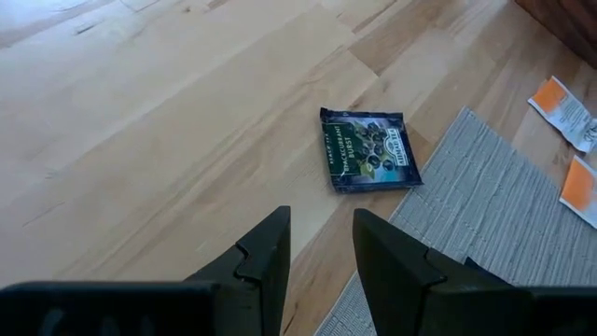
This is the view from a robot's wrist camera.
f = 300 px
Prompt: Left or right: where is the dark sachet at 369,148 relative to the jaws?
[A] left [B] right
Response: [B] right

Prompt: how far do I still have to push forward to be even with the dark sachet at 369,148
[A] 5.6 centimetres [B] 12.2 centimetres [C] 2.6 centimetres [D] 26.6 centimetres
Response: [B] 12.2 centimetres

